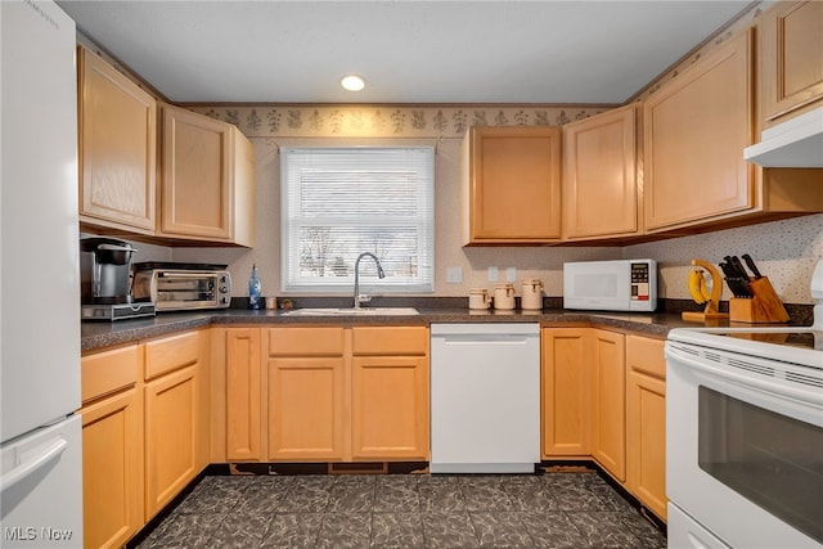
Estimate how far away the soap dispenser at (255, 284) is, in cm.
280.1
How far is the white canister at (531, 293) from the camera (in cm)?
273.6
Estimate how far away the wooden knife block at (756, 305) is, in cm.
173.2
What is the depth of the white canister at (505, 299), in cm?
271.4
